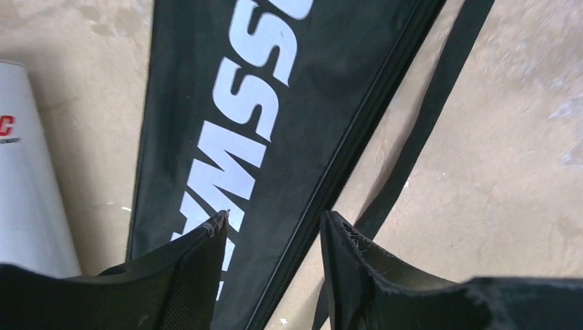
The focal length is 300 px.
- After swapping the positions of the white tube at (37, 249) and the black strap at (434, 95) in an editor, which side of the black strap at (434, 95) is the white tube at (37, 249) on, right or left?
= right
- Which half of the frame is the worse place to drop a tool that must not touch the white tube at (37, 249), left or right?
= left
